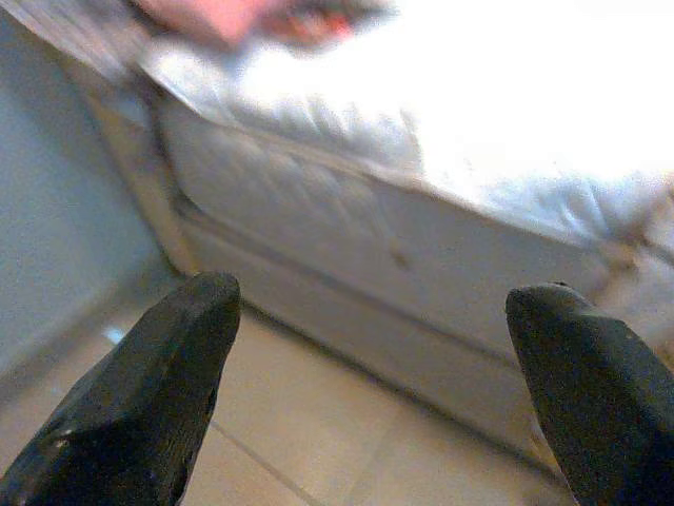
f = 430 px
Please report the distance between the lens and the point at x=514, y=130.
Around 43.4 centimetres.
I need the actual distance from the point at x=542, y=30 to the point at x=113, y=219, not the on-screen one.
roughly 89.8 centimetres
Can you tell how far the point at x=122, y=50 is from the camera?
Around 66.2 centimetres.
